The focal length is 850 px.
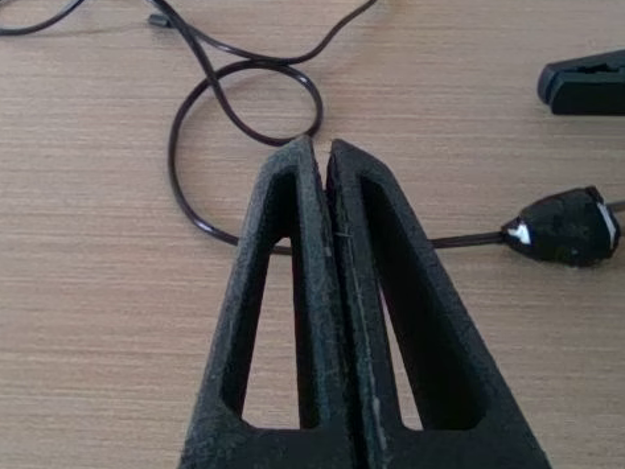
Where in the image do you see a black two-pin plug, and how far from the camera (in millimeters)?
(571, 226), 346 millimeters

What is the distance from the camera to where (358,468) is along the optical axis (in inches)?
3.10

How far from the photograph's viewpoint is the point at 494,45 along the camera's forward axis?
0.451 meters

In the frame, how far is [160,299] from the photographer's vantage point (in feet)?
1.109

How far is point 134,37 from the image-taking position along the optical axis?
0.449 metres

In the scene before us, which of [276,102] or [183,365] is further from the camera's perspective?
[276,102]

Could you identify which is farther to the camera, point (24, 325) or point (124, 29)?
point (124, 29)

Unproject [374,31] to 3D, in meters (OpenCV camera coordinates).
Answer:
(0.033, -0.110, 0.457)

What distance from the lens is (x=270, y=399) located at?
12.05 inches

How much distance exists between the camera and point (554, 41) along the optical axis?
45.6cm

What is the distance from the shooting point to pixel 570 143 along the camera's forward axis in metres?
0.407

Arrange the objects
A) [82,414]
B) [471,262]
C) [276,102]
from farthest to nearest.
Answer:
1. [276,102]
2. [471,262]
3. [82,414]

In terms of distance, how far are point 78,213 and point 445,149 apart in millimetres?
170

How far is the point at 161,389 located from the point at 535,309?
0.149m

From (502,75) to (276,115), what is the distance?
118 mm

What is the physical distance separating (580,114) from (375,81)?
100mm

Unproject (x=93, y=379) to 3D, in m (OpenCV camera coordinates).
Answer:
(-0.081, 0.054, 0.314)

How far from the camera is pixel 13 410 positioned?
0.304 meters
